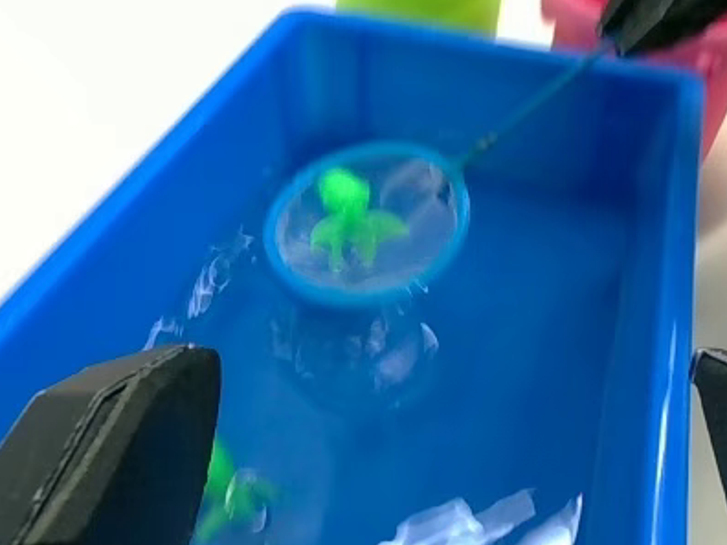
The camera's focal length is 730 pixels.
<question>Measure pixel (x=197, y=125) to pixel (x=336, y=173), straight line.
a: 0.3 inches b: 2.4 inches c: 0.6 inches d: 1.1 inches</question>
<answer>b: 2.4 inches</answer>
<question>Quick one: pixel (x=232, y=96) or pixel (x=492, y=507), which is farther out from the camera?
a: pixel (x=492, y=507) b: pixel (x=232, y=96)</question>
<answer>b: pixel (x=232, y=96)</answer>
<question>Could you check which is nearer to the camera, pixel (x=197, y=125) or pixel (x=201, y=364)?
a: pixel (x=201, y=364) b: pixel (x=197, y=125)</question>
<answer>a: pixel (x=201, y=364)</answer>
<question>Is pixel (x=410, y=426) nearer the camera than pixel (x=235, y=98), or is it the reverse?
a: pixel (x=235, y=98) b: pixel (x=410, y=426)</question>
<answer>b: pixel (x=410, y=426)</answer>
